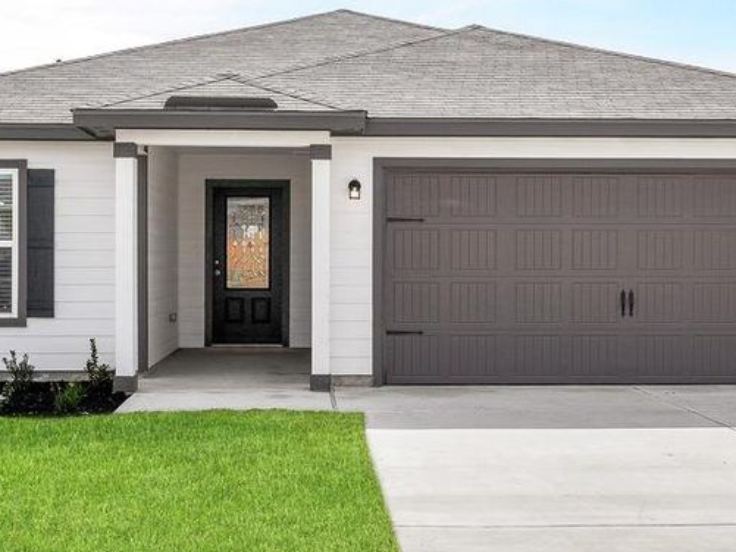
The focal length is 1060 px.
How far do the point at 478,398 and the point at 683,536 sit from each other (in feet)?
15.3

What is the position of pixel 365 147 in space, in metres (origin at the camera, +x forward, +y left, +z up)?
(10.83, 0.03, 1.31)

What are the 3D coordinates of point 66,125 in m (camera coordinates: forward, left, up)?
(10.91, 3.10, 1.55)

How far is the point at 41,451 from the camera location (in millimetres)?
7614

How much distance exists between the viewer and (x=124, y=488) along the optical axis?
6476mm

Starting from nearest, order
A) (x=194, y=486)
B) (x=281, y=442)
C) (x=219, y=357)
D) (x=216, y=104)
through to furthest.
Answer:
(x=194, y=486) < (x=281, y=442) < (x=216, y=104) < (x=219, y=357)

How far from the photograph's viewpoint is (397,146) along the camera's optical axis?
35.6 ft

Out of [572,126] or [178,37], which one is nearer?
[572,126]

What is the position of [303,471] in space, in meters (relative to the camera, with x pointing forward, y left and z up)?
(6.86, 0.41, -1.25)

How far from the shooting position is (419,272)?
10982 mm

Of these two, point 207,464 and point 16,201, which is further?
point 16,201

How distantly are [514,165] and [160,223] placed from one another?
14.2 ft

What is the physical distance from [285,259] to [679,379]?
5.77 meters

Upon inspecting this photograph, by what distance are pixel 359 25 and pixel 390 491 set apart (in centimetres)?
1171

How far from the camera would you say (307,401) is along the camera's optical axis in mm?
9918

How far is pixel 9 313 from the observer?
11317 mm

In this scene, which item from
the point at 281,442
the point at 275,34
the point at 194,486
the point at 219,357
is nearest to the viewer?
the point at 194,486

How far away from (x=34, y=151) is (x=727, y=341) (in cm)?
757

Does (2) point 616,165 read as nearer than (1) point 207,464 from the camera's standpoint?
No

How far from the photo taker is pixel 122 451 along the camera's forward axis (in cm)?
757

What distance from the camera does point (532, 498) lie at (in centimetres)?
641

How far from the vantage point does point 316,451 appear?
7.52m

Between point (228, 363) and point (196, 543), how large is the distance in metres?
7.76
